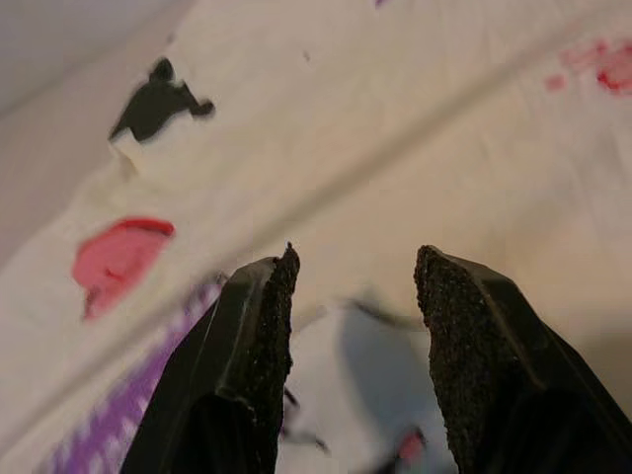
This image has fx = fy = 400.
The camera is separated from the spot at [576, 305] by 10.9 cm.
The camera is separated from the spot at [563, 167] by 14.3 cm.
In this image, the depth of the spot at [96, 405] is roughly 18.1 cm.
